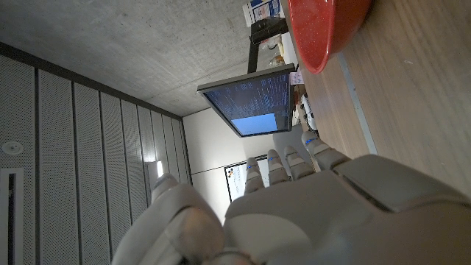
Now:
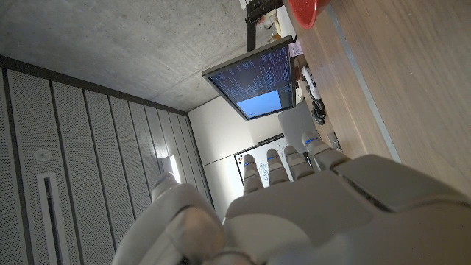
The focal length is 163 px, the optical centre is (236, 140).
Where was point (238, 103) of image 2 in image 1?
[233, 120]
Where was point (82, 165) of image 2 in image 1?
[57, 163]
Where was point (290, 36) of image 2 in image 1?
[292, 64]
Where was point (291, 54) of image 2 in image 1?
[291, 82]
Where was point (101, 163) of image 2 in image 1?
[79, 163]
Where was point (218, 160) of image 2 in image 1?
[208, 170]
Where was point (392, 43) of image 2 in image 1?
[418, 120]
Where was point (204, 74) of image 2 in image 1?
[199, 89]
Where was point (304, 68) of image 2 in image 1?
[303, 97]
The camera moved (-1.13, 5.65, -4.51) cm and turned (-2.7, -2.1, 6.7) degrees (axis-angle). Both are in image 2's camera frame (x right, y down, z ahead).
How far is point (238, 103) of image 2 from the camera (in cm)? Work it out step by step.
Match in image 1: (233, 120)
Lens distortion: small
Corrected for the turn = (233, 120) rotated by (2.7, 2.1, -6.7) degrees = (236, 112)
Disparity in y = 112 - 103 = 9 px, too small to triangulate
Depth by eye ≈ 97.2 cm
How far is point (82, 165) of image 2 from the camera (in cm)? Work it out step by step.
Match in image 1: (57, 163)
Lens distortion: small
Corrected for the turn = (57, 163) rotated by (2.7, 2.1, -6.7) degrees = (74, 174)
Disparity in y = 174 - 165 = 9 px, too small to triangulate
Depth by eye ≈ 119.3 cm
